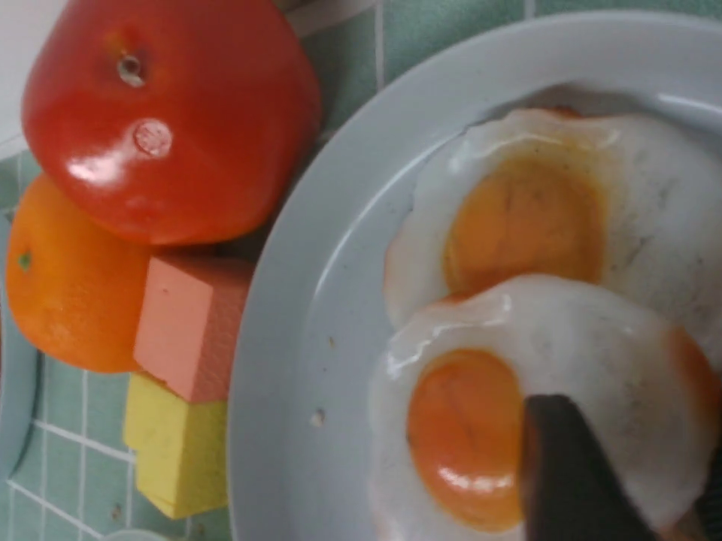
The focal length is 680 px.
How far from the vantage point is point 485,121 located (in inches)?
6.36

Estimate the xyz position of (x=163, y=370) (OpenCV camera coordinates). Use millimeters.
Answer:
(-63, 32, 217)

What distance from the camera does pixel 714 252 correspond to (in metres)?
0.13

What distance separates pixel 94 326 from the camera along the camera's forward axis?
0.755 ft

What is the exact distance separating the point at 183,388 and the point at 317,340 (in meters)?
0.04

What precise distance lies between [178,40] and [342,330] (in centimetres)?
9.0

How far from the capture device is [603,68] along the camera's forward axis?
0.458ft

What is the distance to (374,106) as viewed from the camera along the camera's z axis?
0.17m

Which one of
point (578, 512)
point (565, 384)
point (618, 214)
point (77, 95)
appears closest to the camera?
point (578, 512)

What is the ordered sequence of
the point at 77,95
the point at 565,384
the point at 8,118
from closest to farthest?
the point at 565,384, the point at 77,95, the point at 8,118

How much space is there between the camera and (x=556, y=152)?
0.484 feet

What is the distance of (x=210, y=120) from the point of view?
0.18 metres

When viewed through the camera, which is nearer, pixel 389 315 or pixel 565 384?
pixel 565 384

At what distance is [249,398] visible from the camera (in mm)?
212

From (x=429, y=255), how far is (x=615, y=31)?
2.53 inches

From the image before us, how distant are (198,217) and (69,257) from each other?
6.0 centimetres

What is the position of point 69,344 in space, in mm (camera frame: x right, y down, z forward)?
(-98, 25, 232)

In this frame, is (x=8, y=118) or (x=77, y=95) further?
(x=8, y=118)

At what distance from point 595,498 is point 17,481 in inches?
16.11

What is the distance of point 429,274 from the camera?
0.557 ft

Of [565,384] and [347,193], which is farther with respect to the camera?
[347,193]

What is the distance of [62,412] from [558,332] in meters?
0.32

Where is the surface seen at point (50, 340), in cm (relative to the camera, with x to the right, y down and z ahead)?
(-10.6, 2.4, 23.4)
